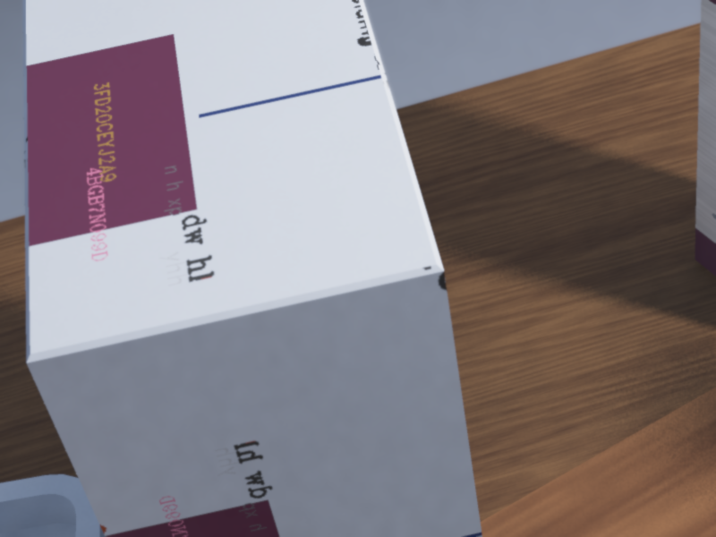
- Depth to the spot at <654, 315>, please. Use inches.
- 18.5 inches.
- Give me the range from the camera to the spot at <281, 37>. Use inches.
- 10.1 inches.
- how far behind the spot at <115, 40>, depth-wise, is the spot at <21, 0> (inches)?
- 61.2 inches.
- How far off is the spot at <481, 479> from whoever took this picture (inches)?
- 17.1 inches.
- What's the depth of the spot at <425, 497> in this frame (inches)?
- 9.8 inches.
- Camera-to-spot at <41, 506> range (inches)?
- 17.1 inches.
- Report the point-to-point distance between the spot at <115, 40> and the spot at <21, 0>. Use inches.
- 63.9 inches.
